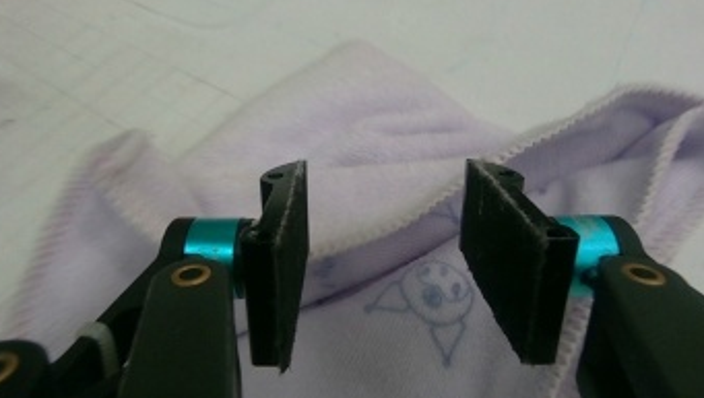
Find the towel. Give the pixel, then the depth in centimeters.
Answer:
[368, 141], 19.9 centimeters

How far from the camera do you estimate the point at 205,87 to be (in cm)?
24.1

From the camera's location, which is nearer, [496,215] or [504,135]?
[496,215]

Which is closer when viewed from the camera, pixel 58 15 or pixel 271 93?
pixel 271 93

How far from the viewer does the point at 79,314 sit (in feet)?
0.515

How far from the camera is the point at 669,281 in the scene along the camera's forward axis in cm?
6.7

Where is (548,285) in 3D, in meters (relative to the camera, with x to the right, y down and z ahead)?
(0.032, 0.014, 0.074)

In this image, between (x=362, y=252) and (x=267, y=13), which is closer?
(x=362, y=252)

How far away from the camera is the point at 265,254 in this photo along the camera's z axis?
0.234ft

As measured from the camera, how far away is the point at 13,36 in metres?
0.271

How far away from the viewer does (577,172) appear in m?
0.194

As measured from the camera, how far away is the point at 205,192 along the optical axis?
0.186 meters

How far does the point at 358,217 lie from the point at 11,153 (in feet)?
0.591

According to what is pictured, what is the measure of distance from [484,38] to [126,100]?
0.669 ft

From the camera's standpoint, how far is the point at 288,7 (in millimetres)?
279

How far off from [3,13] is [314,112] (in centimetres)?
24.0

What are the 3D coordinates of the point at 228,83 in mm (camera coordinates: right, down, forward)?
(-68, -64, 243)

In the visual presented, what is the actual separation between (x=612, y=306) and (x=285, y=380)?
12.3 centimetres
